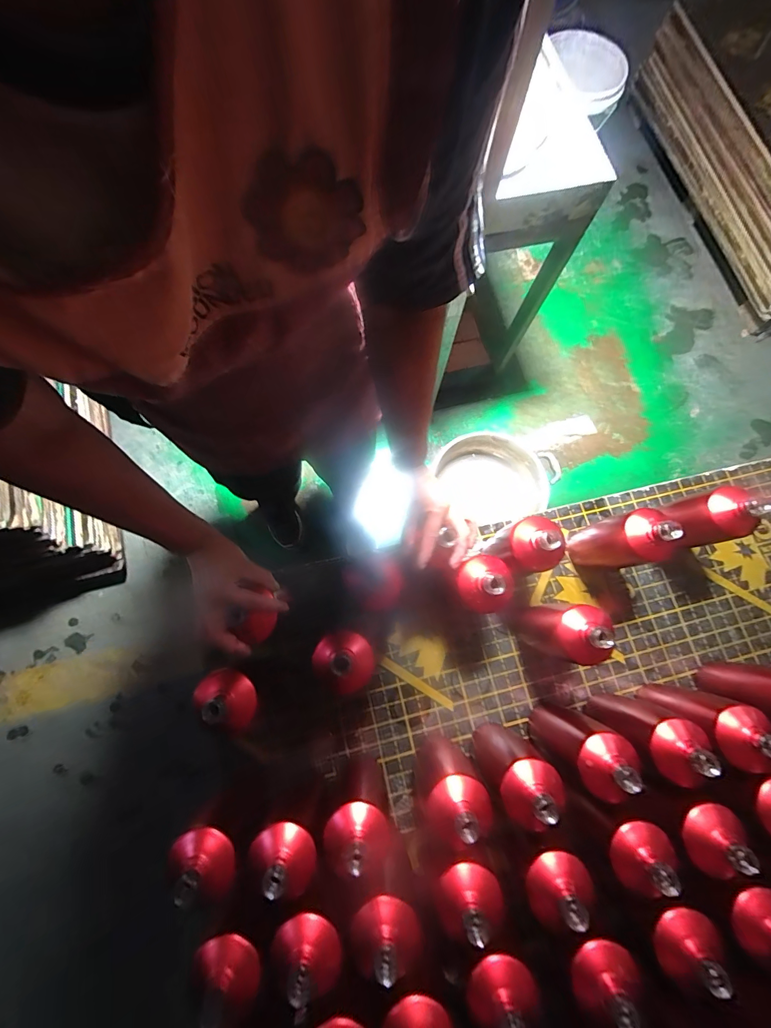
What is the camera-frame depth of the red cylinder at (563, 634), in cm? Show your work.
Edges: (513, 630), (614, 631)
Actual span parallel to the image plane ≈ 15.5 cm
Span in the image = √((614 − 513)² + (631 − 630)²) = 101 px
Focal length ≈ 390 px
Depth = focal length × actual span ÷ span in the image = 390 × 15.5 ÷ 101 = 59.9 cm
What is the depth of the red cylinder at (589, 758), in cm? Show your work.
Edges: (540, 704), (638, 794)
Actual span parallel to the image plane ≈ 19.2 cm
Span in the image = √((638 − 540)² + (794 − 704)²) = 133 px
Depth = focal length × actual span ÷ span in the image = 390 × 19.2 ÷ 133 = 56.3 cm
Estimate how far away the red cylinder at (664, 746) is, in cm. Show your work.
Edges: (604, 693), (710, 781)
Actual span parallel to the image plane ≈ 20.0 cm
Span in the image = √((710 − 604)² + (781 − 693)²) = 138 px
Depth = focal length × actual span ÷ span in the image = 390 × 20.0 ÷ 138 = 56.5 cm
